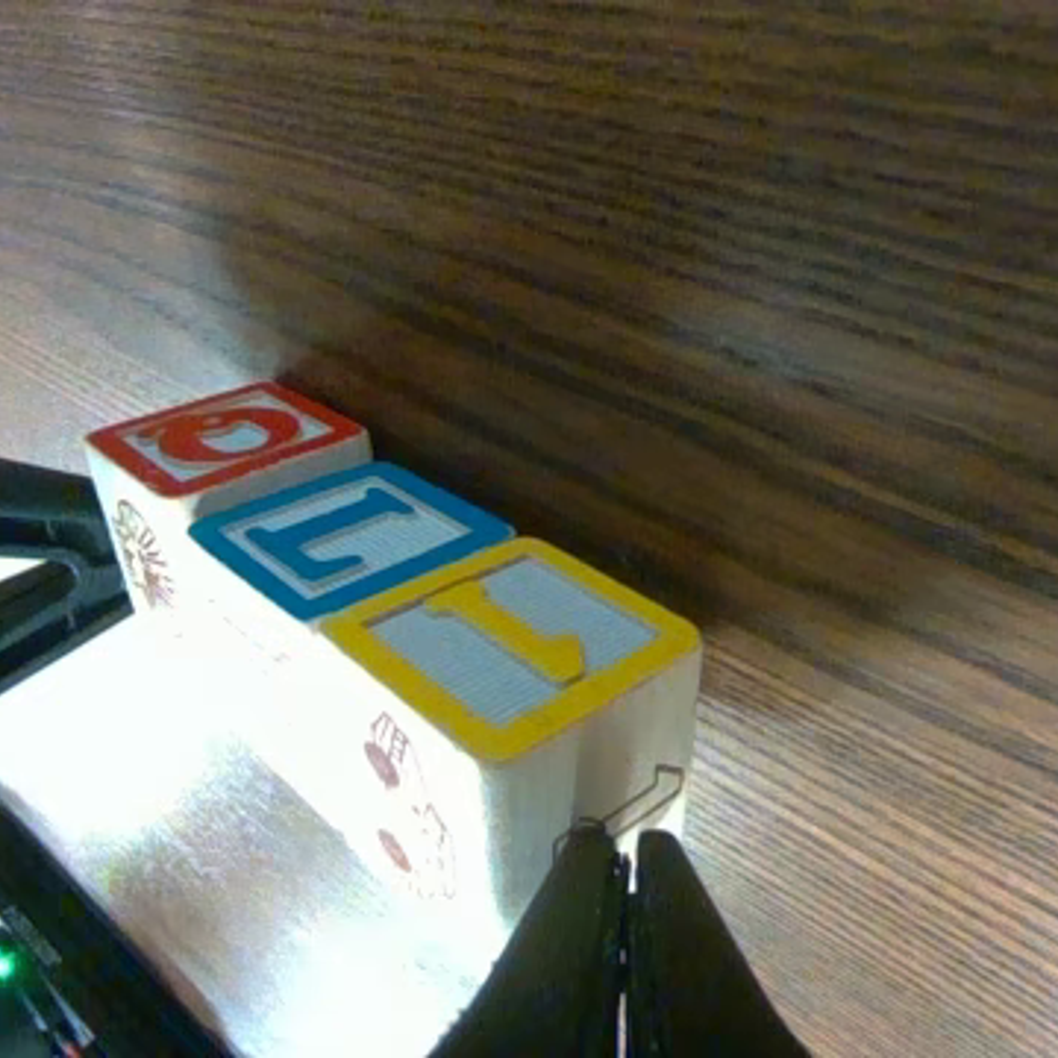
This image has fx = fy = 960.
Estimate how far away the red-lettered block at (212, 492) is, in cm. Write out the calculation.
Actual size ≈ 3.7 cm
Edges: (112, 526), (368, 441)
Size in pixels = sqrt((368 - 112)^2 + (526 - 441)^2) = 270 px
Distance = focal length * actual size / size in pixels = 960 * 3.7 / 270 = 13.2 cm
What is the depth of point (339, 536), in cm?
11.6
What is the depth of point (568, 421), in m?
0.12
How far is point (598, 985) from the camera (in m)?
0.07
